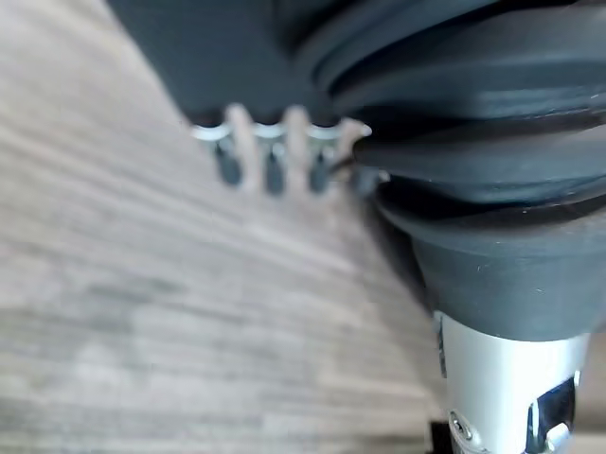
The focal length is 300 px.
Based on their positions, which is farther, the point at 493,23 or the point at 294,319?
the point at 294,319

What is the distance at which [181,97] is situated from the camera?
101 mm

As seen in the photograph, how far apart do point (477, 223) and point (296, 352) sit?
17.10 inches

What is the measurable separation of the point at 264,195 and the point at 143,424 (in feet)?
1.233

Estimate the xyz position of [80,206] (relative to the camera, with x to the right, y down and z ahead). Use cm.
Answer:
(-27.4, -4.4, 35.8)

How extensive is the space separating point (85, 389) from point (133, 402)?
0.048 metres

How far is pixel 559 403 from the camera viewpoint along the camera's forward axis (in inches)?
3.96

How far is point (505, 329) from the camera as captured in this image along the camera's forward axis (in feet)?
0.303

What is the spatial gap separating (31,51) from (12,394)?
420 mm

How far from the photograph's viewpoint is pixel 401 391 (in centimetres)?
57.5

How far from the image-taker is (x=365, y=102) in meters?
0.077

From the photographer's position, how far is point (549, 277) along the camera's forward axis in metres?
0.080

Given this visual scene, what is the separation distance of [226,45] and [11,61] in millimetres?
486

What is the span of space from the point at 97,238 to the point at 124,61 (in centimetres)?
30.4

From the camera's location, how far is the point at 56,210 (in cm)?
34.0

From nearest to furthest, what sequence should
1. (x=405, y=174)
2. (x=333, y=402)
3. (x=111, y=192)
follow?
(x=405, y=174) → (x=111, y=192) → (x=333, y=402)

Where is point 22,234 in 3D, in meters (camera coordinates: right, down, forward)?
(-0.303, -0.010, 0.314)

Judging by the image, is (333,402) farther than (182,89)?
Yes

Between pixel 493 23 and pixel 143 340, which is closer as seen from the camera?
pixel 493 23

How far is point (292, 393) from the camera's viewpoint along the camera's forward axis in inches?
17.17

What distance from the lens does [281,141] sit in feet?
0.431

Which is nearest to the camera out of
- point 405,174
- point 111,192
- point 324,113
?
point 405,174

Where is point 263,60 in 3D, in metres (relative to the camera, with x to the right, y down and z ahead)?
(-0.013, -0.052, 0.084)
